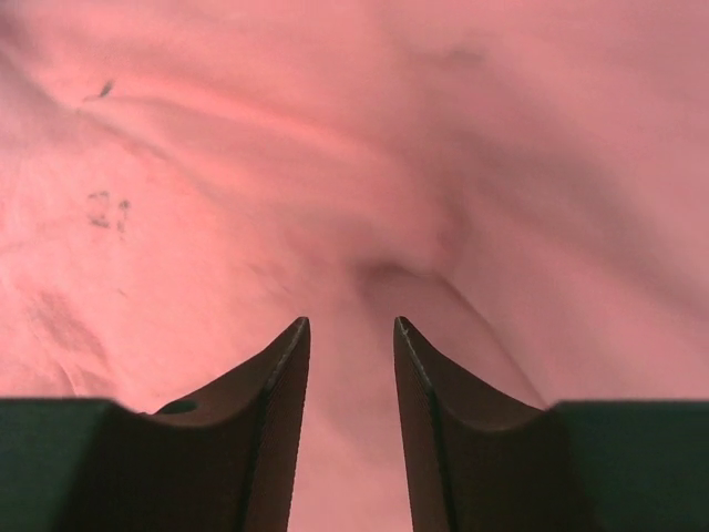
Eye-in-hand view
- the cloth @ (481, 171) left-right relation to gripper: Right
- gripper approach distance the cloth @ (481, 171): 49 mm
